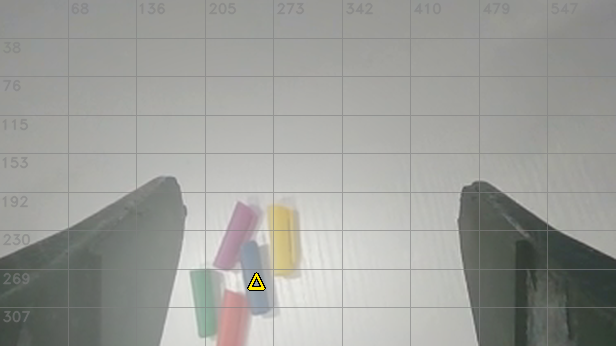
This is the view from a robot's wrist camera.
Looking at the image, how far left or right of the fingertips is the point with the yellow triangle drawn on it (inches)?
1.9 inches to the left
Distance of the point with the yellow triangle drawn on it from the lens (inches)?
approximately 14.7 inches
